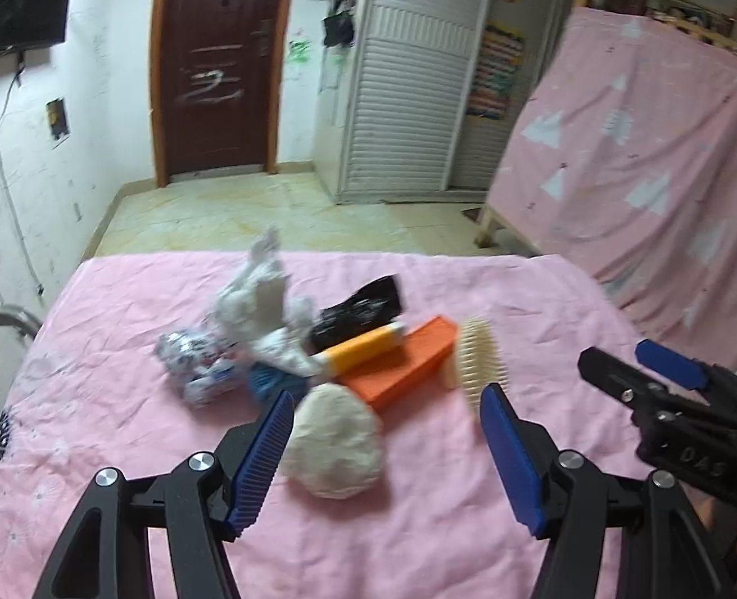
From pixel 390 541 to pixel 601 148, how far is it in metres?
1.578

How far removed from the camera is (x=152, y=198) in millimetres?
1908

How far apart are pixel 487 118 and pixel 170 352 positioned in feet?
7.862

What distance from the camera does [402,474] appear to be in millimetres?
172

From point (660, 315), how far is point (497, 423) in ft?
4.549

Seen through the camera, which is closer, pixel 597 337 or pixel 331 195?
pixel 597 337

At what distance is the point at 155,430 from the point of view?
165mm

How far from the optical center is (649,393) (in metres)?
0.105

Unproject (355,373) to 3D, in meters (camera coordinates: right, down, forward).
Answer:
(-0.008, 0.042, 0.195)

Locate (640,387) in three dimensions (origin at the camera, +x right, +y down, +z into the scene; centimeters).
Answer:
(11.7, 3.8, 11.2)

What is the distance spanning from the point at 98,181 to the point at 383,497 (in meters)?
2.239

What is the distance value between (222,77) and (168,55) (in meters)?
0.428

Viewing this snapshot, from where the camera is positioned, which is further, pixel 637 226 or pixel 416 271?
pixel 637 226

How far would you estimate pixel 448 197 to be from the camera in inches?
89.80

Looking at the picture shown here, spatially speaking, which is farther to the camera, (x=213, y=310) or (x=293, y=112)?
(x=293, y=112)

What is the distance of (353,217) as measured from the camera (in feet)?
6.425

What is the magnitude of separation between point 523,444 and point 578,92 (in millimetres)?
1725

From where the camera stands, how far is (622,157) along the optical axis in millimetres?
1052

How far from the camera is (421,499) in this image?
6.33 inches

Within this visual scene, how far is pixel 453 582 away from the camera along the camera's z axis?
123 millimetres

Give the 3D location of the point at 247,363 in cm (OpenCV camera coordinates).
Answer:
(-6.8, 3.5, 18.3)

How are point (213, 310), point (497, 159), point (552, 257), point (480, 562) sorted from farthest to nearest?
1. point (497, 159)
2. point (552, 257)
3. point (213, 310)
4. point (480, 562)

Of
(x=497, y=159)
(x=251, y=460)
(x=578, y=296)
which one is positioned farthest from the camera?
(x=497, y=159)
